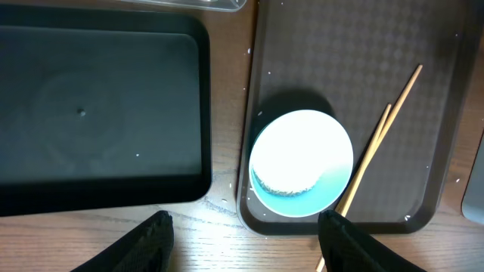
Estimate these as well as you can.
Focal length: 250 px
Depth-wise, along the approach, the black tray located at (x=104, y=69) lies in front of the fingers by 0.189 m.
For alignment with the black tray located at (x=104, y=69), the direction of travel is left.
